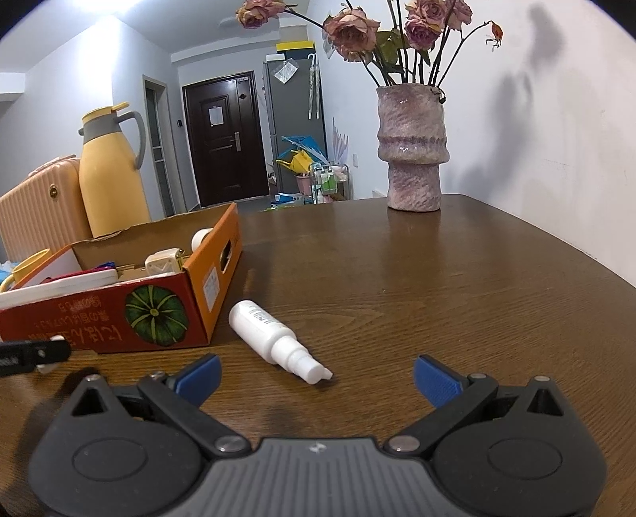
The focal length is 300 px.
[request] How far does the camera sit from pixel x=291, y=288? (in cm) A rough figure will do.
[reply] Its depth is about 31 cm.
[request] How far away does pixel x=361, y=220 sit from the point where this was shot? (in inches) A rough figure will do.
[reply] That's 20 in.
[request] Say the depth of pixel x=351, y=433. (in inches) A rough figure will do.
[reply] About 6 in.
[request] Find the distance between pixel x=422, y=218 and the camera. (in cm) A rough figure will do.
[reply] It's 48 cm away.
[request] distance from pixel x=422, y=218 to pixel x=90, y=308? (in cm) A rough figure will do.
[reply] About 49 cm apart.
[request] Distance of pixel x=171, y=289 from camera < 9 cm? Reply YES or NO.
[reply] NO.
